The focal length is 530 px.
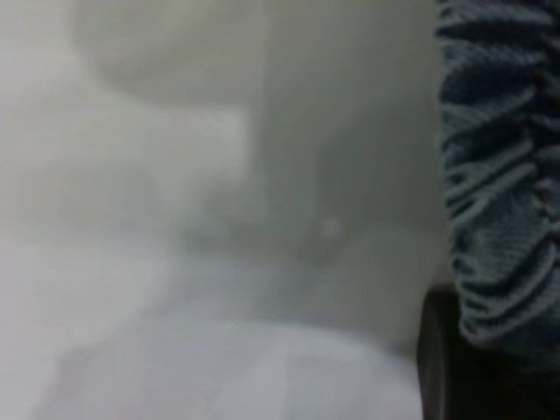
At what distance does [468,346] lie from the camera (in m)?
0.101

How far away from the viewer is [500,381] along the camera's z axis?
0.300 ft

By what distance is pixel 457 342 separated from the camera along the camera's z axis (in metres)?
0.103

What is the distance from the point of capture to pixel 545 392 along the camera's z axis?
0.101m

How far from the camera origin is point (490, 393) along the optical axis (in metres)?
0.087

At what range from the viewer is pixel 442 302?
121 mm
